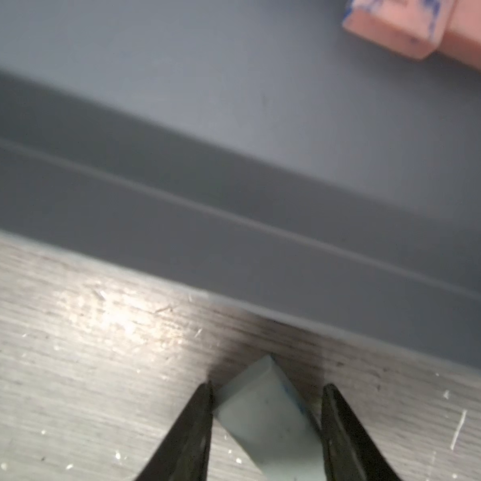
On the screen, to get to the pink eraser seen at [404, 25], which vertical direction does the pale grey-white eraser seen at [263, 413] need to take?
Answer: Up
Looking across the image horizontally, which side of the gripper fingers is the pink eraser seen at [404, 25] on?
Answer: Right
Is the pink eraser seen at [404, 25] sitting left or right of the pale grey-white eraser seen at [263, 413] in the photo?
Answer: Right
